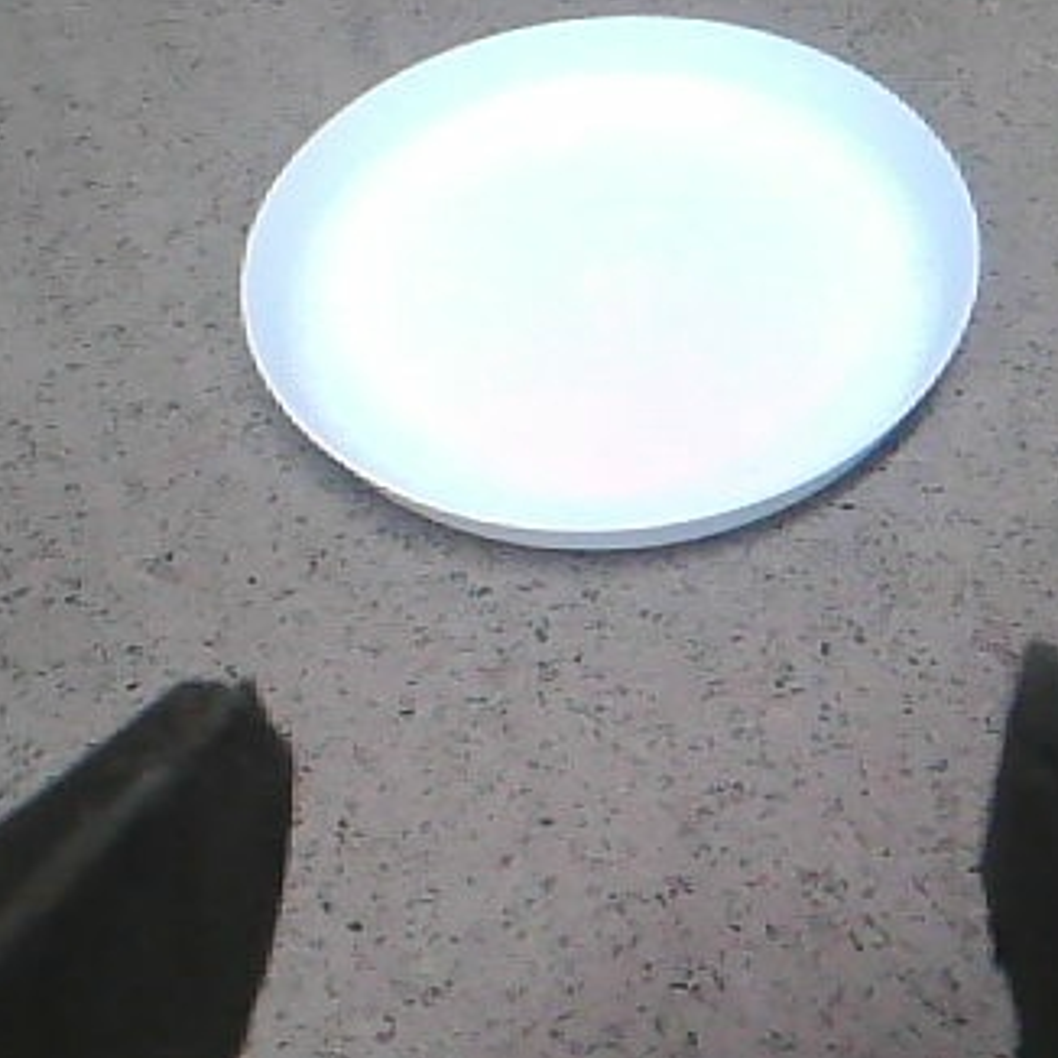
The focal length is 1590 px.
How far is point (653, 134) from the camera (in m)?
0.448
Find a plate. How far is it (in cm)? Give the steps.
Position in the image: (611, 280)
Edge pixels: (245, 282), (975, 282)
Apparent size = 975 - 245 = 730 px
True size ≈ 18.0 cm
Distance from the camera = focal length * true size / apparent size = 1590 * 18.0 / 730 = 39.2 cm
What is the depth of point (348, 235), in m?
0.421
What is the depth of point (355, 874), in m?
0.314
